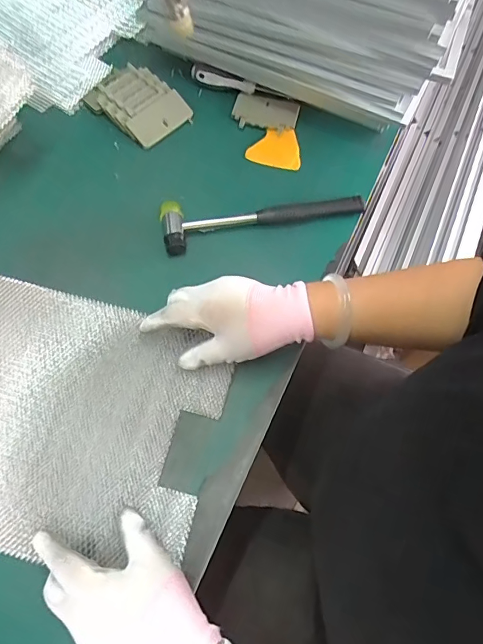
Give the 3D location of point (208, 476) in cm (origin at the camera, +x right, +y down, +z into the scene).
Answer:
(-3.3, 15.2, 43.5)

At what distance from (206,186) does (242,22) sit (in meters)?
0.183

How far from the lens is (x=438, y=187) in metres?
0.832

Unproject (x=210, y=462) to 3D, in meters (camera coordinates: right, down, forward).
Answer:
(-0.031, 0.140, 0.439)

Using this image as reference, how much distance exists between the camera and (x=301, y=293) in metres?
0.434

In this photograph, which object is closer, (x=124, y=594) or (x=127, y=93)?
(x=124, y=594)

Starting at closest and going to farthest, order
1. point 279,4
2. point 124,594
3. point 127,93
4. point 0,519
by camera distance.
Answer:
point 124,594, point 0,519, point 279,4, point 127,93

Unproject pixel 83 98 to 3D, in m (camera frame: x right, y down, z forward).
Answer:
(-0.209, -0.297, 0.587)

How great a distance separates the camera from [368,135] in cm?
59.0

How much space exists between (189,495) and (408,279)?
0.979 feet

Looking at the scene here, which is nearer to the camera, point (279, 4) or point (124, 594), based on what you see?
point (124, 594)

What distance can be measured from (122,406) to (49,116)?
0.396m

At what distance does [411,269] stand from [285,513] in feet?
1.295

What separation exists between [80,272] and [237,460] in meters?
0.288

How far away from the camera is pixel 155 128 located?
1.862 feet

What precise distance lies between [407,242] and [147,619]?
2.396 feet

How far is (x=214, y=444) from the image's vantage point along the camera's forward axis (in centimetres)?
44.6

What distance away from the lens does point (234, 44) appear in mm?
518

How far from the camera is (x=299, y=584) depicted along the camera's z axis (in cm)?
52.9

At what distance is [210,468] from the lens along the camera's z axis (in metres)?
0.438

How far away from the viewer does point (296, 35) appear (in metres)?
0.490

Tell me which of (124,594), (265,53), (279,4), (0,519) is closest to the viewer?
(124,594)

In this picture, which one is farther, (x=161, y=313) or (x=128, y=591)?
(x=161, y=313)
